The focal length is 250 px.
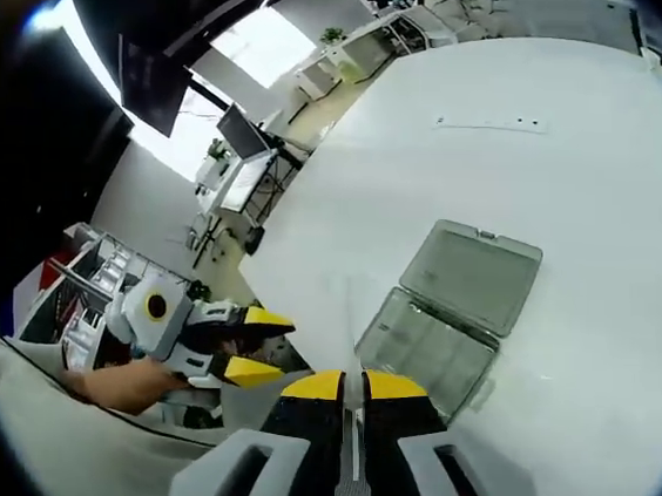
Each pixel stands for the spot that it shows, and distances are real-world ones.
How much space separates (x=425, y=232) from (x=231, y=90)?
15.909 ft

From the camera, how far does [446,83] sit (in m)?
0.555

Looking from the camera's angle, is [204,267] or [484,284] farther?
[204,267]

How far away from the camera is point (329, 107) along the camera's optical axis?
11.789ft

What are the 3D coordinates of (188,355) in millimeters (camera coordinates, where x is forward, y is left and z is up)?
(195, 141, -103)

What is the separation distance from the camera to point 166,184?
11.300 ft

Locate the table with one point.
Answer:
(607, 150)

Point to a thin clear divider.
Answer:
(349,328)

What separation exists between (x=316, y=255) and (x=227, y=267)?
2803 millimetres

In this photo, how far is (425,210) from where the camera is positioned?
40.5 centimetres

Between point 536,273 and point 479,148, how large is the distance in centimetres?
27.1

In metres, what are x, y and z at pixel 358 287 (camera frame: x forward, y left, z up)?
(0.425, -0.048, -0.069)

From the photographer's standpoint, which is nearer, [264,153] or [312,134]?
[264,153]

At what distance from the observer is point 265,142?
0.809 metres

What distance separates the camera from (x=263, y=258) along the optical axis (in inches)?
28.51

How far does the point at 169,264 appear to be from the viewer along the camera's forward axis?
12.508ft

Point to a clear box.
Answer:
(447, 310)

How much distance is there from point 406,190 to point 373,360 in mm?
319

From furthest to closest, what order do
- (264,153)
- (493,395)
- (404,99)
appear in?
(264,153), (404,99), (493,395)

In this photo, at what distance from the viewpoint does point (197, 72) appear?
3.193 metres
